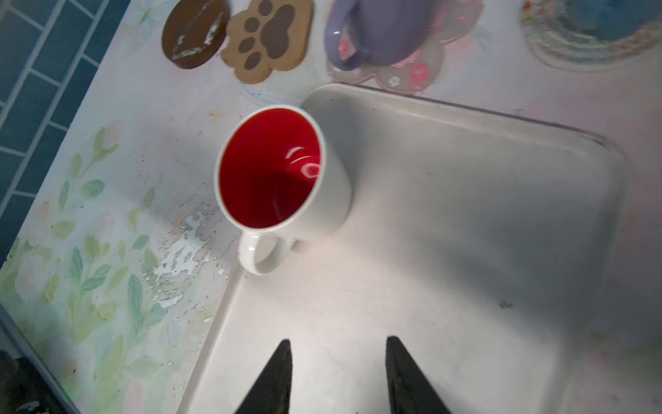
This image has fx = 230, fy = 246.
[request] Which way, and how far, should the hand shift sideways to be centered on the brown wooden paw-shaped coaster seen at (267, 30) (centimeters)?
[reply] 8.0 left
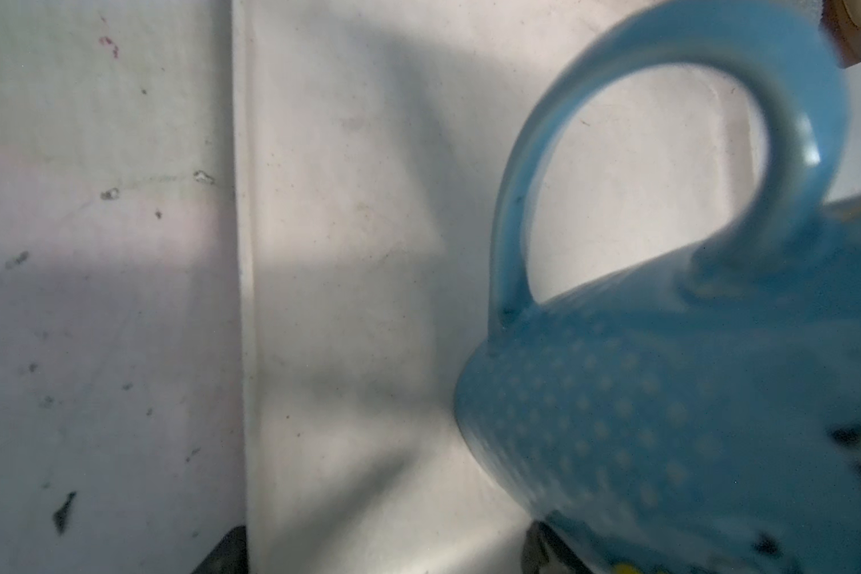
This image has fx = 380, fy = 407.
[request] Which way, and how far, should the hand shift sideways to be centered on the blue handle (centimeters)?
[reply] 4.7 right
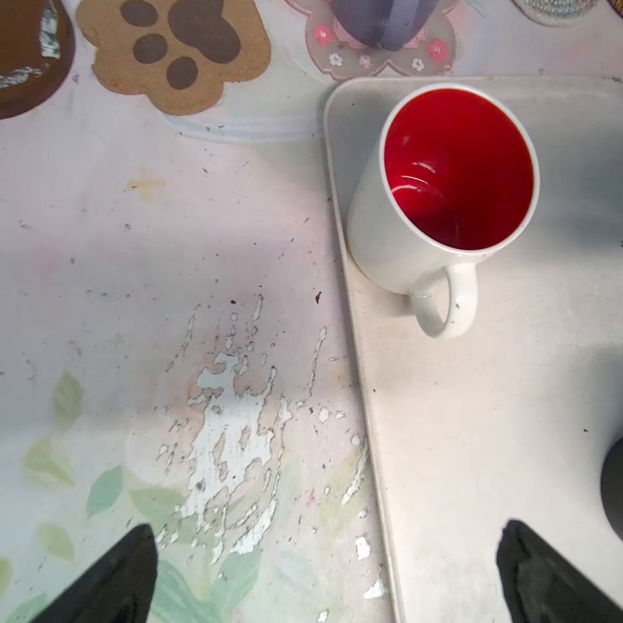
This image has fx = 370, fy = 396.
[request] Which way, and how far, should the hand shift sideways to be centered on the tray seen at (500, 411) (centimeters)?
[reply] 11.9 right
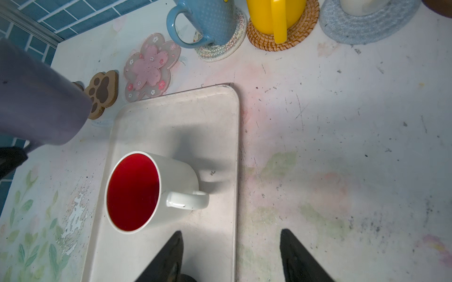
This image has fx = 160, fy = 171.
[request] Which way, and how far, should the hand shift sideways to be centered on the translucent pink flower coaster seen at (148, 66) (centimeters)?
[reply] 17.3 left
